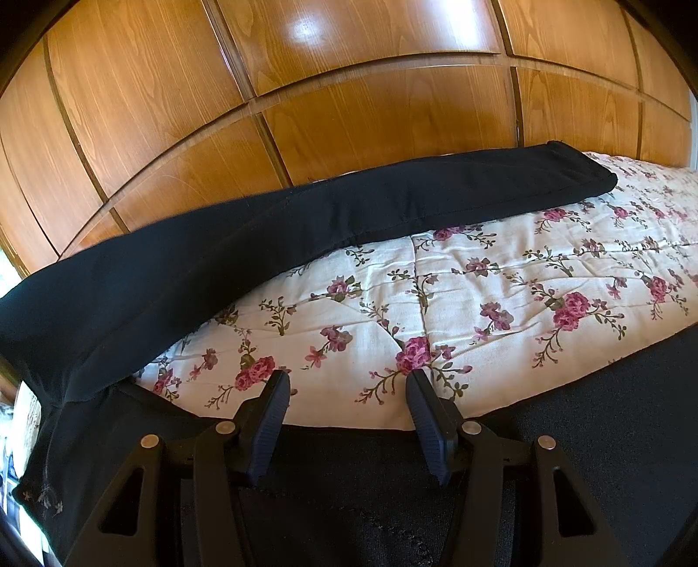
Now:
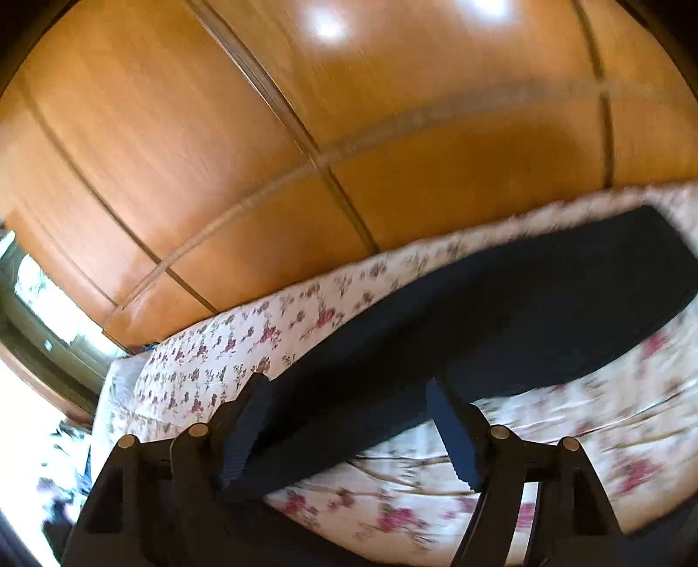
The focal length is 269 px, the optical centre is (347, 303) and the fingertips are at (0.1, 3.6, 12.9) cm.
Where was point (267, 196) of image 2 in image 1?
[207, 135]
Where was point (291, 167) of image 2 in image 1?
[231, 110]
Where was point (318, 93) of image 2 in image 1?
[265, 51]
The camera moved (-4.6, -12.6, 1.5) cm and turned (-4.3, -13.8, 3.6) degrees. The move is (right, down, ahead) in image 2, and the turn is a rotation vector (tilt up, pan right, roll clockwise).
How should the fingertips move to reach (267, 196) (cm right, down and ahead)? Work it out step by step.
Same point in image 1: (207, 135)
Lens distortion: too large to triangulate
Depth by eye ≈ 30.4 cm
Right of the camera ≈ -9.9 cm
Down from the camera ≈ -13.3 cm
From the fingertips = (right, down, depth) − fingertips = (-9.9, -13.3, 30.4) − (0.1, 3.6, 12.9) = (-10.0, -16.9, 17.5) cm
Would the fingertips close on that exact spot? no
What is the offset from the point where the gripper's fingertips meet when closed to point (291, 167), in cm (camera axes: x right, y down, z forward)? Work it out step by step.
Same point in image 1: (231, 110)
Lens distortion: too large to triangulate
Depth by eye ≈ 27.1 cm
Right of the camera ≈ -6.3 cm
Down from the camera ≈ -15.4 cm
From the fingertips = (right, down, depth) − fingertips = (-6.3, -15.4, 27.1) − (0.1, 3.6, 12.9) = (-6.4, -19.0, 14.2) cm
Would the fingertips close on that exact spot? no
